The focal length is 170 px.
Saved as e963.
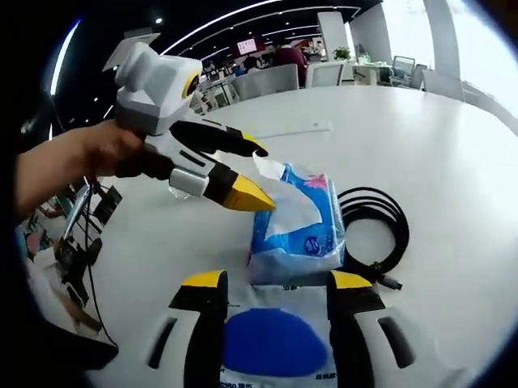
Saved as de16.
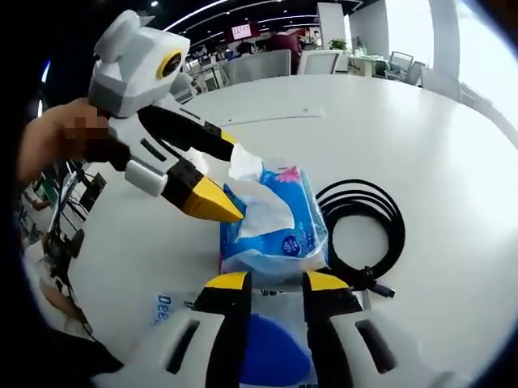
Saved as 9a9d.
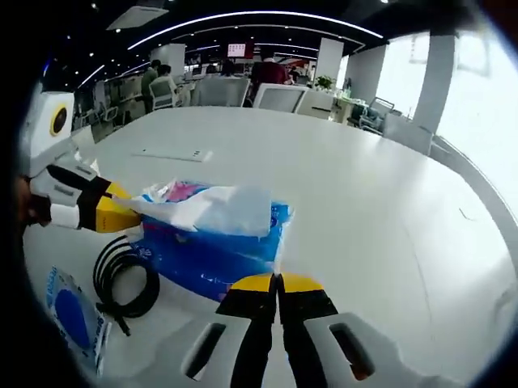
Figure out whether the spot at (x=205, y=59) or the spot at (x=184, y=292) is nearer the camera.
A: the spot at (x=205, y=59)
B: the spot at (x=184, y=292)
B: the spot at (x=184, y=292)
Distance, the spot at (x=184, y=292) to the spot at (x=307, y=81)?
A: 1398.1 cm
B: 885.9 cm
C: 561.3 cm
C: 561.3 cm
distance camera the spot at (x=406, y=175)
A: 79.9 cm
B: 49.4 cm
B: 49.4 cm
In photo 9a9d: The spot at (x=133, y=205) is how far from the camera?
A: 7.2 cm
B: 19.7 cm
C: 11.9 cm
C: 11.9 cm
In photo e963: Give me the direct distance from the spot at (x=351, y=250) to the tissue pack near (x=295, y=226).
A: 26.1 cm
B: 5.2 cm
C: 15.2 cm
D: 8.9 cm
D: 8.9 cm
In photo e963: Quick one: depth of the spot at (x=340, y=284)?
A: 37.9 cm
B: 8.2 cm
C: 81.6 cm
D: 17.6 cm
B: 8.2 cm
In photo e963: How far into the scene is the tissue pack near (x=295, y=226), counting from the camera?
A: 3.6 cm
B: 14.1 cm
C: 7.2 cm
B: 14.1 cm
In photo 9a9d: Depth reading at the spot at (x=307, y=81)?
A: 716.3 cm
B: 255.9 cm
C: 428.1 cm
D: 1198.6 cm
C: 428.1 cm
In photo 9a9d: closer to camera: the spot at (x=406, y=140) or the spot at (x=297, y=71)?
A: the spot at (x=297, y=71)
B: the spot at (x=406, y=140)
B: the spot at (x=406, y=140)
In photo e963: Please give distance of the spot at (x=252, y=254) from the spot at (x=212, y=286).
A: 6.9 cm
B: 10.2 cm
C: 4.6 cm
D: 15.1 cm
A: 6.9 cm
